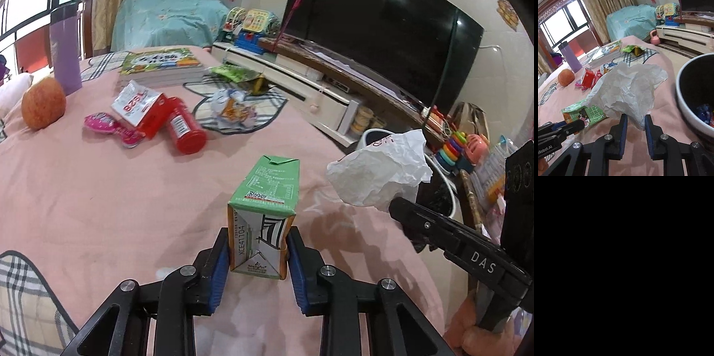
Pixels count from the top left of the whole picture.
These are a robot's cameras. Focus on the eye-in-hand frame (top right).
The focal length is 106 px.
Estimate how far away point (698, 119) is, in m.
0.106
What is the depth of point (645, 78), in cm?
13.1
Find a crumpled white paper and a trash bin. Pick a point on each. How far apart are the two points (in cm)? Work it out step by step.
Crumpled white paper: pixel (627, 90), depth: about 11.7 cm
Trash bin: pixel (687, 109), depth: about 12.4 cm
Gap across the image: about 8.0 cm
Depth gap = 12.4 - 11.7 = 0.7 cm
Distance = sqrt(gap across the image^2 + depth gap^2) = sqrt(8.0^2 + 0.7^2) = 8.0 cm
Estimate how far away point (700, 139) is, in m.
0.114
